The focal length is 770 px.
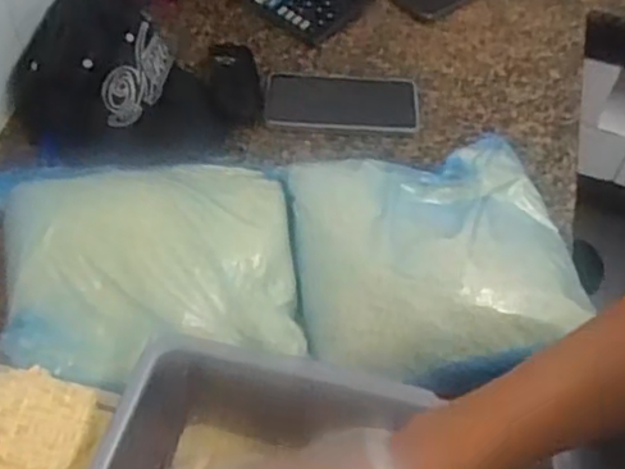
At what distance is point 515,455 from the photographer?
39.7 cm

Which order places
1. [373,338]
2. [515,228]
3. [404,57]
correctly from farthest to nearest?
[404,57] > [515,228] > [373,338]

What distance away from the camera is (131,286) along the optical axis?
0.641m

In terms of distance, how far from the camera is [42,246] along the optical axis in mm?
651

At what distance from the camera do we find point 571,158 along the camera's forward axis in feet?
2.702

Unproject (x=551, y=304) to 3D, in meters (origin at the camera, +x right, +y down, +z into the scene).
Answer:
(0.200, 0.058, 0.645)

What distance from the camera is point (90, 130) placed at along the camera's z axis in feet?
2.622

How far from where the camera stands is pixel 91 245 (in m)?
0.651

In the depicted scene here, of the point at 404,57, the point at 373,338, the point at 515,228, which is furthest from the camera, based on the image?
the point at 404,57

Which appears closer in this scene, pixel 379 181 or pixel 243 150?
pixel 379 181

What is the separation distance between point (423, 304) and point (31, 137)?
46.3 centimetres

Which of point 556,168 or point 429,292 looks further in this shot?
point 556,168

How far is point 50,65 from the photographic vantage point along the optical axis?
0.767 meters

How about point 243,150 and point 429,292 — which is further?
point 243,150

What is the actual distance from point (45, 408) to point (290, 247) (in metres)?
0.245

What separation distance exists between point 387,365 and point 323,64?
1.358 feet

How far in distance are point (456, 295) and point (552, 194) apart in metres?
0.231

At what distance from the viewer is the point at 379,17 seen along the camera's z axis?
0.934 metres

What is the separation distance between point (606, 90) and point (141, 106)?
0.671 m

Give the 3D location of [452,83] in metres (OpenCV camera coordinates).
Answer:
(0.161, -0.173, 0.888)

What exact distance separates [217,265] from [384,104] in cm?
30.3

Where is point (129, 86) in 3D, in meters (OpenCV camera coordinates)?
(-0.183, -0.149, 0.777)

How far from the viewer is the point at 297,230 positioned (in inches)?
27.94
